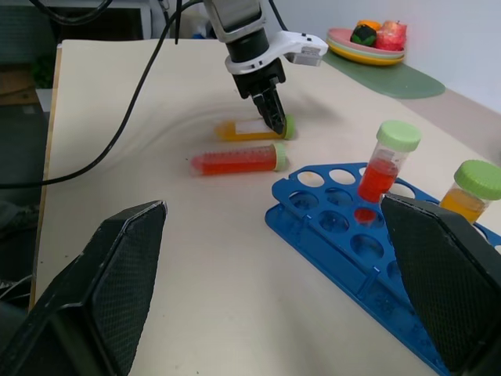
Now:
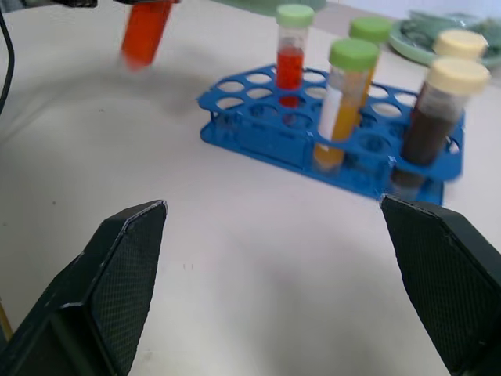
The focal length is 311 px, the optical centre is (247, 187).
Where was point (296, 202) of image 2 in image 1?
[336, 336]
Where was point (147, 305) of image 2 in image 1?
on the gripper
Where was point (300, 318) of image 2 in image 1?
out of view
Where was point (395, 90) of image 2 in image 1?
[496, 240]
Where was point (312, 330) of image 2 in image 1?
out of view
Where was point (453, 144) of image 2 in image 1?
out of view
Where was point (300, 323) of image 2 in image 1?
out of view
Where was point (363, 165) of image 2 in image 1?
hidden
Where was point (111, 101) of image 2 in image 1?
[198, 151]
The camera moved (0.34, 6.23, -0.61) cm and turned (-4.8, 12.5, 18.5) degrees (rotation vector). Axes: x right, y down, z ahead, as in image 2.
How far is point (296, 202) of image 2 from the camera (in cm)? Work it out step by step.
Same point in image 1: (336, 336)
Lens distortion: small
Corrected for the turn = (336, 336) rotated by (4.8, -12.5, -18.5) degrees = (300, 277)
Parallax in y = 277 - 202 = 75 px
Pixels from centre = 277 - 187 = 90 px
Depth = (focal length * move down - pixels from centre * move ahead) / parallax = (311 * 6.23 - 90 * (-0.61)) / 75 = (1937.53 - (-54.9)) / 75 = 1992.43 / 75 = 26.6 cm
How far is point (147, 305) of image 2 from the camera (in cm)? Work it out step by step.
Same point in image 1: it moves with the camera, so can't triangulate
Depth by eye ≈ 8.1 cm
